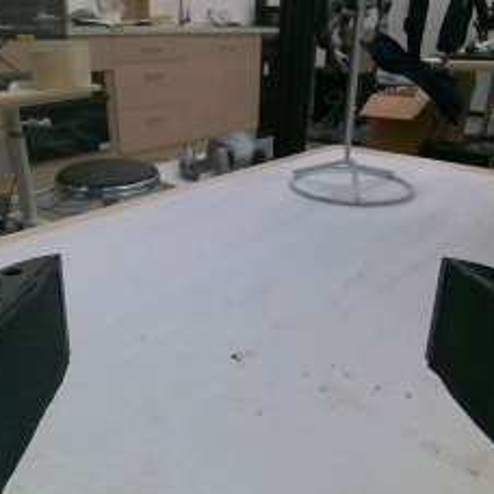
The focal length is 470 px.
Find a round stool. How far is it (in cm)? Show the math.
Position in the image: (107, 178)
Endpoints: (57, 180), (159, 180)
Size in pixels = 159 - 57 = 102 px
Real size: about 30.0 cm
Distance = focal length * real size / size in pixels = 470 * 30.0 / 102 = 138.2 cm
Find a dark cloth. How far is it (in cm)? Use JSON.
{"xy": [443, 83], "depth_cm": 41.8}
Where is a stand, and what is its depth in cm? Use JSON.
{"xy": [352, 198], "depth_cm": 50.4}
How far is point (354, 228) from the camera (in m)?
0.425
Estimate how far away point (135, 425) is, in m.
0.216
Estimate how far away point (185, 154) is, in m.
2.841
